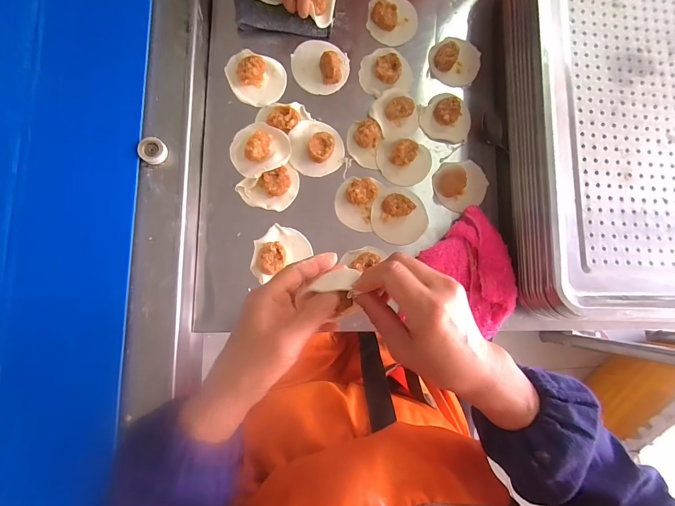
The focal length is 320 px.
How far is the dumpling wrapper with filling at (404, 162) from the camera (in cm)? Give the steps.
Edge pixels: (376, 161), (432, 161)
Real size ≈ 8.2 cm
Size in the image = 432 − 376 = 56 px
Depth = focal length × real size ÷ size in the image = 320 × 8.2 ÷ 56 = 46.9 cm
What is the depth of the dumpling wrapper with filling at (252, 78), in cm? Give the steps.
Edge pixels: (225, 75), (286, 75)
Real size ≈ 8.8 cm
Size in the image = 286 − 225 = 61 px
Depth = focal length × real size ÷ size in the image = 320 × 8.8 ÷ 61 = 46.2 cm
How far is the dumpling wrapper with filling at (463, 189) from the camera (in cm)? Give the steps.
Edge pixels: (432, 183), (488, 183)
Real size ≈ 8.5 cm
Size in the image = 488 − 432 = 56 px
Depth = focal length × real size ÷ size in the image = 320 × 8.5 ÷ 56 = 48.6 cm
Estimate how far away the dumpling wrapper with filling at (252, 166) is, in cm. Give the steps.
Edge pixels: (229, 150), (291, 150)
Real size ≈ 8.6 cm
Size in the image = 291 − 229 = 62 px
Depth = focal length × real size ÷ size in the image = 320 × 8.6 ÷ 62 = 44.4 cm
